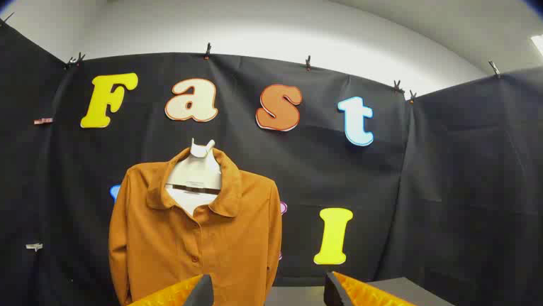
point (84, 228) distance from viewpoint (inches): 28.5
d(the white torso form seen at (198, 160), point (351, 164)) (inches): 28.6
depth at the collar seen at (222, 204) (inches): 19.7
